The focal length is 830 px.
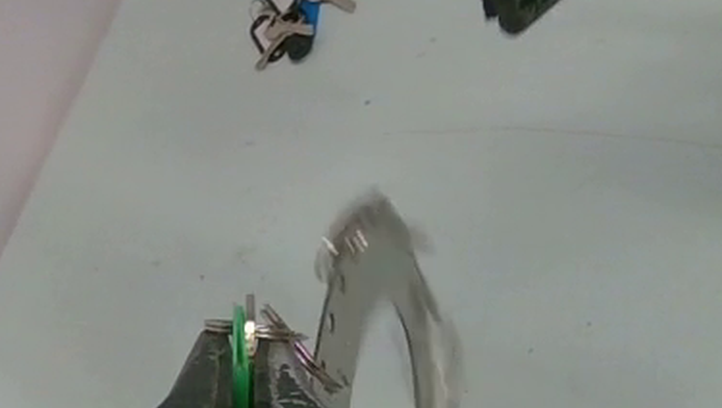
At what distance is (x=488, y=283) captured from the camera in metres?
0.473

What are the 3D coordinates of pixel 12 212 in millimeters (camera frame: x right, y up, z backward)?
(-317, -7, -720)

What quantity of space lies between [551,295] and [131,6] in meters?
0.491

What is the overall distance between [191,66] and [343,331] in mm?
290

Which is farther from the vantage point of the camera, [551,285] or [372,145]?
[372,145]

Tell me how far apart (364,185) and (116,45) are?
329 millimetres

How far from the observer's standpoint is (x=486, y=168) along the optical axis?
1.651 feet

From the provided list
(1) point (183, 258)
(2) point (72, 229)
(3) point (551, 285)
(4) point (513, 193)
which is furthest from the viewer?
(2) point (72, 229)

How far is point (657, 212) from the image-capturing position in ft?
1.456

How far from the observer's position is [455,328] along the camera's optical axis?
472mm

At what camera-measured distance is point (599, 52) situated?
49.8 centimetres

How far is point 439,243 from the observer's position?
0.498 meters

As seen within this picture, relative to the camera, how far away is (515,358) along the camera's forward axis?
449mm

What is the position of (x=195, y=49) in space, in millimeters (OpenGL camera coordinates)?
(-139, 129, -685)

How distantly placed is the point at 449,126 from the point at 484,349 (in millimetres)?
146

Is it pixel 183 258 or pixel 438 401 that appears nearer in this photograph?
pixel 438 401

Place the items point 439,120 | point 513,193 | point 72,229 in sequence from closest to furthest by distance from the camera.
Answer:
point 513,193, point 439,120, point 72,229

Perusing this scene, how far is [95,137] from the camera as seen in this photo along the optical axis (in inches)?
27.90

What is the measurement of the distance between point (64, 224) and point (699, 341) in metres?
0.498

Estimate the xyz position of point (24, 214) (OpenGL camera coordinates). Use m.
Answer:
(-0.306, -0.009, -0.720)

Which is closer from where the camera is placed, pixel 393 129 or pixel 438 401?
pixel 438 401

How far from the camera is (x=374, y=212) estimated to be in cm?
52.9

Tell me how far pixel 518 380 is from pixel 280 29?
1.068 feet
